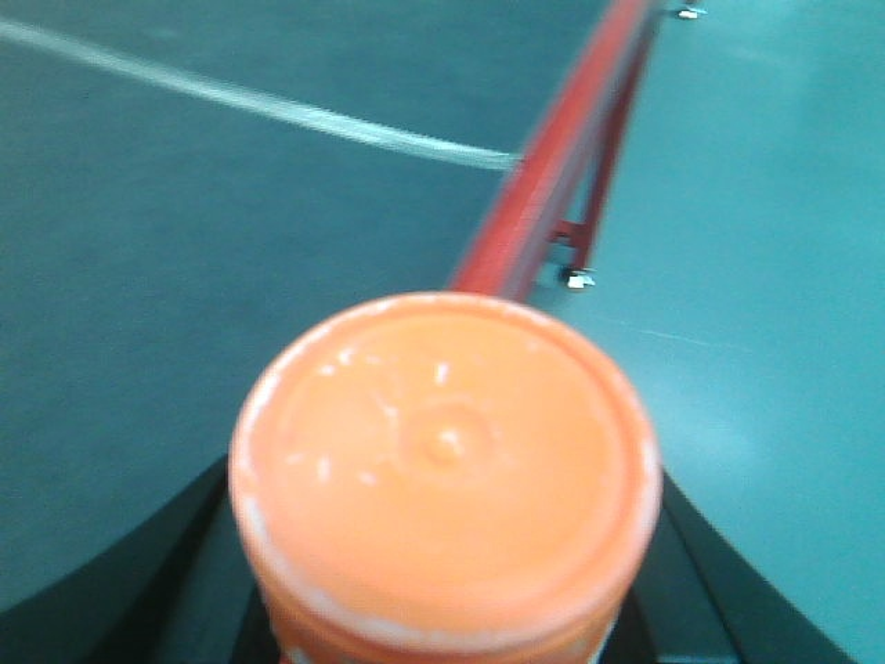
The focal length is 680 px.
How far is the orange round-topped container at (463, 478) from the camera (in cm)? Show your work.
Physical size ≈ 5.1 cm
Endpoints: (230, 478), (660, 478)
Size in pixels = 660 - 230 = 430 px
Distance = focal length · physical size / size in pixels = 680 · 5.1 / 430 = 8.1 cm
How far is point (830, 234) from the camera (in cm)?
190.6
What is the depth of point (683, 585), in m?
0.082
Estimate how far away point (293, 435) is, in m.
0.085
